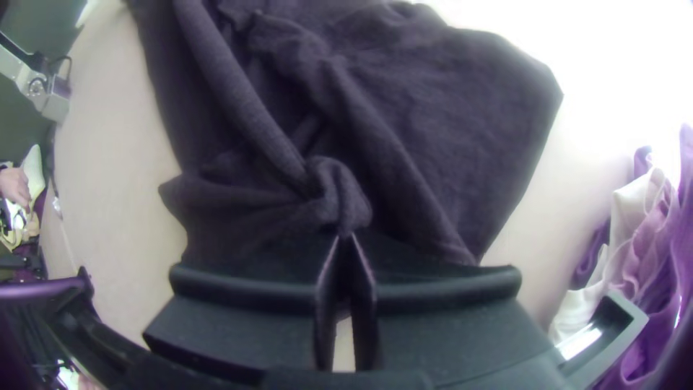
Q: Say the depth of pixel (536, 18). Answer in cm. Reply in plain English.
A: Pixel (536, 18) is at a depth of 18.4 cm.
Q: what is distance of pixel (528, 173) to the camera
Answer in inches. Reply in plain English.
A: The camera sees pixel (528, 173) at a depth of 5.7 in.
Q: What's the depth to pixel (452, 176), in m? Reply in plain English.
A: The camera is separated from pixel (452, 176) by 0.148 m.
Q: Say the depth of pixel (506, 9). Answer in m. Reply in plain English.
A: The camera sees pixel (506, 9) at a depth of 0.186 m.
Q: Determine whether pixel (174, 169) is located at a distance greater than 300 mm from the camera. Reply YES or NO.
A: NO
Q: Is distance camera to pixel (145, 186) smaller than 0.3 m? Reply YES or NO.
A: YES
